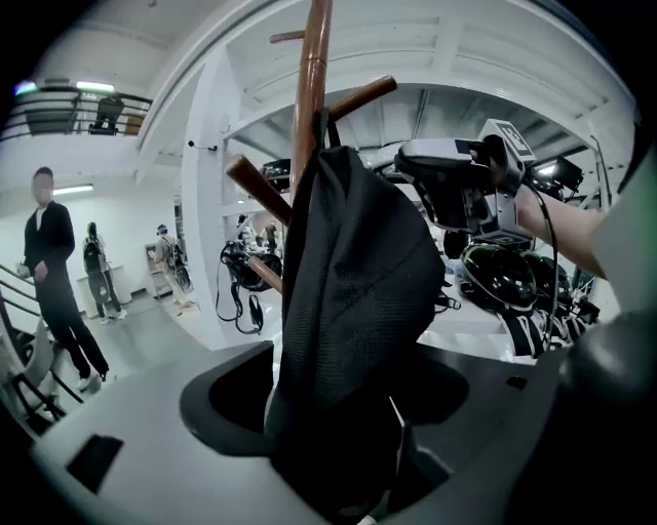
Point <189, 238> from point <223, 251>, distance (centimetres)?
Roughly 29.0 centimetres.
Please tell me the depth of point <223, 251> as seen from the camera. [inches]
25.0 inches.
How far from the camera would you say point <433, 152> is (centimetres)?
I'd say 12.0 centimetres.
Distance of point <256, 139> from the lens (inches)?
Maybe 27.5 inches.
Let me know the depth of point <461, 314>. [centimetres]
Looks like 45.0 centimetres.
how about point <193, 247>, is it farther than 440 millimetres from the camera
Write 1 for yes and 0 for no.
1
